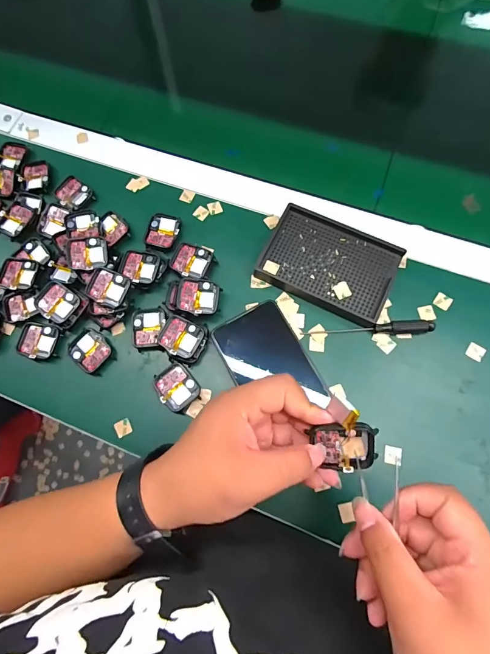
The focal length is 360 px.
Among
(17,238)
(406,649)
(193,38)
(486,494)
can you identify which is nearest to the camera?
(406,649)

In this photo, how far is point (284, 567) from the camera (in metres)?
0.29

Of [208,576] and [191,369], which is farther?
[191,369]

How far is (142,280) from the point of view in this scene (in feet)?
1.27

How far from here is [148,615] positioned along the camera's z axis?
21.2cm

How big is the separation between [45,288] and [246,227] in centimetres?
23.7

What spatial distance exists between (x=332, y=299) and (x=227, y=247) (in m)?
0.13

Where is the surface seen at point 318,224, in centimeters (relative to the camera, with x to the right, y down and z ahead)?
(8.1, -11.5, 40.1)

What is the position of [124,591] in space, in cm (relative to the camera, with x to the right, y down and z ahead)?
(-7.5, 16.2, 22.8)

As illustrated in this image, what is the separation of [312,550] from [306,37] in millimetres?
1033

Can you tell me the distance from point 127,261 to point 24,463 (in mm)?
891

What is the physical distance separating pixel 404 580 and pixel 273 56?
3.468ft

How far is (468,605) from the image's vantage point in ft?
0.68

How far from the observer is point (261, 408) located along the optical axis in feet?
0.82

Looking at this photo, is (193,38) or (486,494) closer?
(486,494)

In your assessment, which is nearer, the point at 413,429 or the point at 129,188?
the point at 413,429

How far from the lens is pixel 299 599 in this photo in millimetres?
276

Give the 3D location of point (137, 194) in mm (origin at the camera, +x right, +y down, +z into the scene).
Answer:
(-135, -165, 433)

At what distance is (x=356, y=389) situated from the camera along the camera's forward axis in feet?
1.24

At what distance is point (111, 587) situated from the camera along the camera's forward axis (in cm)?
23.3

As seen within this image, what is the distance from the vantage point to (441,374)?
37.9 cm

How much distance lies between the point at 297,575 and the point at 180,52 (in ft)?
3.43

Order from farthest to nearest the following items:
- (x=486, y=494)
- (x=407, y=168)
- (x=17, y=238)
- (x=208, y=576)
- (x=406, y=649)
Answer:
(x=407, y=168)
(x=17, y=238)
(x=486, y=494)
(x=208, y=576)
(x=406, y=649)
